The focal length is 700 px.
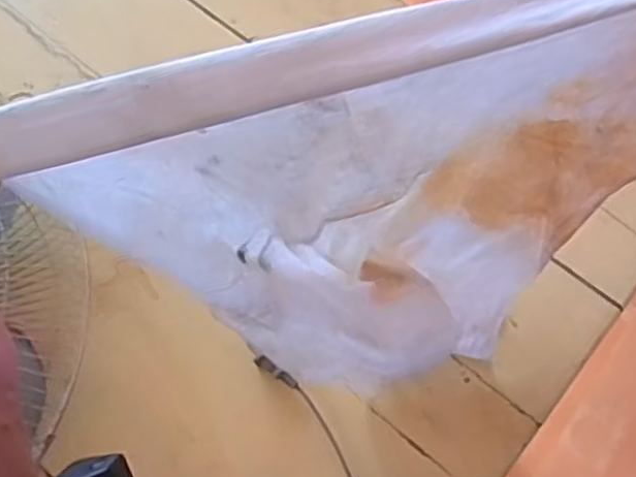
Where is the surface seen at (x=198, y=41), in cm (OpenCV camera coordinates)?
(-12.4, -20.4, 73.7)

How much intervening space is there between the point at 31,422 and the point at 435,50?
0.423 metres

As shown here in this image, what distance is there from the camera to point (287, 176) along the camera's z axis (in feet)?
1.365

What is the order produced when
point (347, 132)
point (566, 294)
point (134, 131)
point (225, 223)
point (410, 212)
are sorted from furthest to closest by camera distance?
point (566, 294) → point (410, 212) → point (225, 223) → point (347, 132) → point (134, 131)

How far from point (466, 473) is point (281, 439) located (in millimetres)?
154

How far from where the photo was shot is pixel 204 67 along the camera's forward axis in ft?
1.045

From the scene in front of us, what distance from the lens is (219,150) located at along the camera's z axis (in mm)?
396

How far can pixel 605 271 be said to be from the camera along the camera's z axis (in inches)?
24.60

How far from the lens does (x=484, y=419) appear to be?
23.13 inches

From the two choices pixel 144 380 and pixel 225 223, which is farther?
pixel 144 380

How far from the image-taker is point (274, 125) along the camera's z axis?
0.386 meters

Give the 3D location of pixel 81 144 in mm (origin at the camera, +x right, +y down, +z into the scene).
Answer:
(-104, -42, 312)

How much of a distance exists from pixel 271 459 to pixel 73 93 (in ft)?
1.211

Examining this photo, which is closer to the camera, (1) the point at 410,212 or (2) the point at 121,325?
(1) the point at 410,212

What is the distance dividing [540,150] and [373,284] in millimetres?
164

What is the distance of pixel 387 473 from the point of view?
0.572m

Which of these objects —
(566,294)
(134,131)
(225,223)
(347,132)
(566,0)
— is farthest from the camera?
(566,294)

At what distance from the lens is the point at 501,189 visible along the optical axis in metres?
0.501

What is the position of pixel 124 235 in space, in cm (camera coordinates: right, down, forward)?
(-11.0, -0.1, 40.3)

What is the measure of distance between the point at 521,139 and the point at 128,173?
0.255 m

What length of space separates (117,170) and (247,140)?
7.2 cm

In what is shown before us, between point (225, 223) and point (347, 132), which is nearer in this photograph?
point (347, 132)

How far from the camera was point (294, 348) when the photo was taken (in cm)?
52.2
